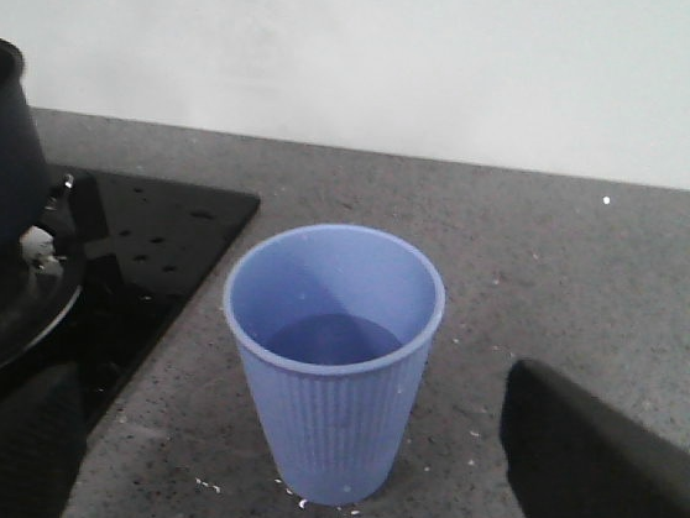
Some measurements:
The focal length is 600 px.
Query: What's the physical length of the cup in cm?
Result: 11.3cm
Query: I'm curious how wide the cup is. Answer in cm.
Result: 7.5cm
Query: Along the viewing direction, how far away is the cup in cm?
Result: 27.6cm
